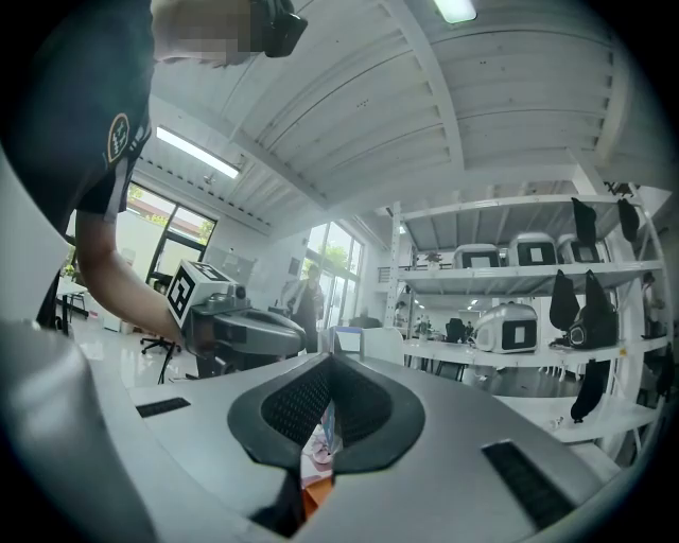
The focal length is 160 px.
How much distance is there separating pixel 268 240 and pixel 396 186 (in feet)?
8.718

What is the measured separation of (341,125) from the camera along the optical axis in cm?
118.3

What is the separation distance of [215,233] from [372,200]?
2.747m

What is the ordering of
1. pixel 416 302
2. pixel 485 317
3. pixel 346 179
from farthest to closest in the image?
pixel 346 179
pixel 416 302
pixel 485 317

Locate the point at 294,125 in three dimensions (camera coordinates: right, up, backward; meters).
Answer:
(-0.445, 1.420, -1.224)

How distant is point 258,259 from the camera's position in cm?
299.6

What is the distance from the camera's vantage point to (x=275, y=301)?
10.196 ft

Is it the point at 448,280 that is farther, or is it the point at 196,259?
the point at 196,259

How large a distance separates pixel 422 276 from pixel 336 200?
1.829m

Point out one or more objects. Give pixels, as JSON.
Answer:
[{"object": "package", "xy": [324, 425]}]

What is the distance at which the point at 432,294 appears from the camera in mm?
1164

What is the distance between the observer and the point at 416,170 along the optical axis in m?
1.457

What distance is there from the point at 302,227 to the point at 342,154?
144.4cm

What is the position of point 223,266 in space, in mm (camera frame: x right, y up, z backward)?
(-2077, 64, -2495)

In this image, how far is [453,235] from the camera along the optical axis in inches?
38.10

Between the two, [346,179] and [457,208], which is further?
[346,179]

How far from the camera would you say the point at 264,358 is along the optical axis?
174 mm

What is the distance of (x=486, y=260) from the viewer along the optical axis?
26.50 inches
